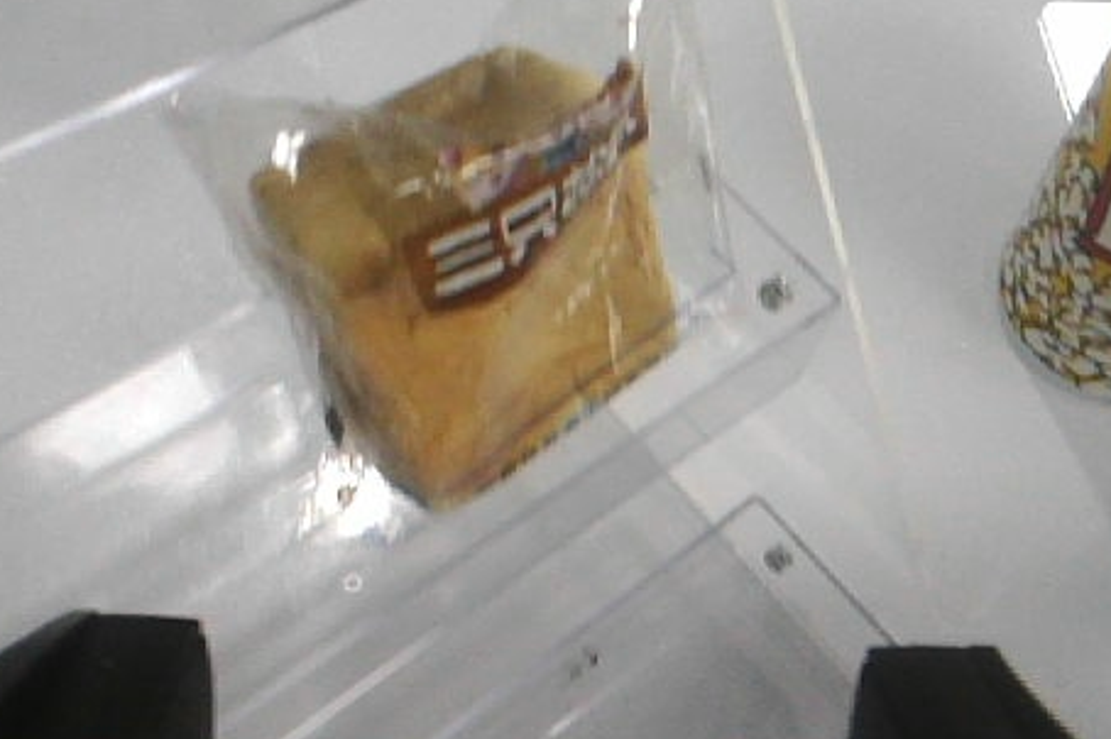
Input: Let's figure out how wide the bread at (456,375) is. [m] Just the number.
Output: 0.075
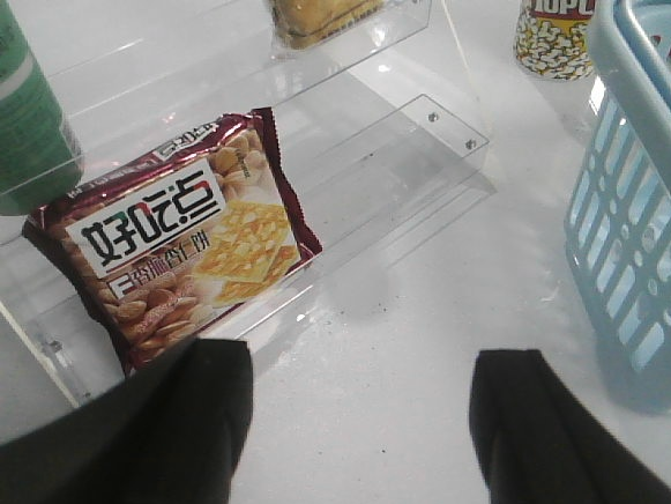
Input: Let's figure out how wide the maroon cracker bag is. [m] Just the number.
Output: 0.133
